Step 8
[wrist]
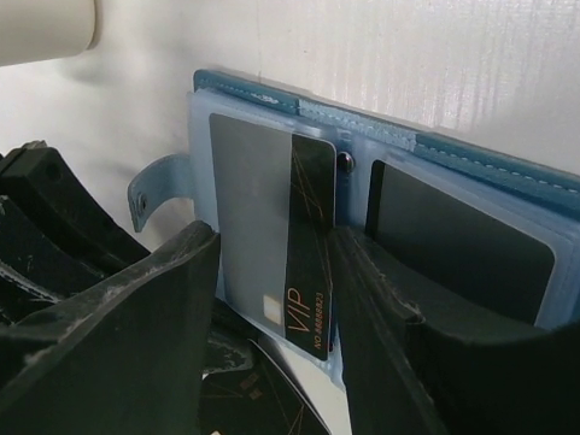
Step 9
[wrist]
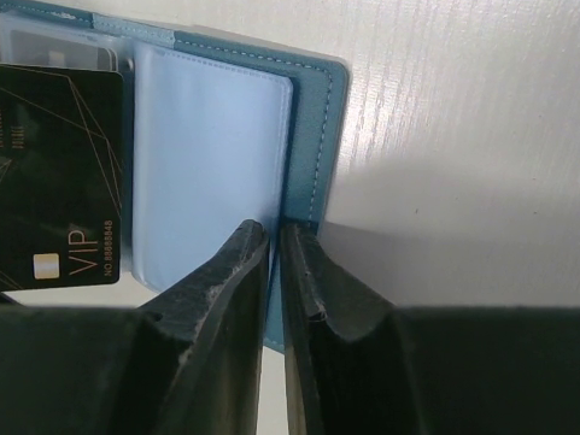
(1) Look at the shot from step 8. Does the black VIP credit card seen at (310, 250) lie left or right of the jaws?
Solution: Right
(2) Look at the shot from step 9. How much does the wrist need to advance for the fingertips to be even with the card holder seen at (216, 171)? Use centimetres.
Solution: 2.2 centimetres
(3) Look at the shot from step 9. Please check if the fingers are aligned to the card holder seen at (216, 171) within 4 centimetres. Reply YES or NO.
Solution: YES
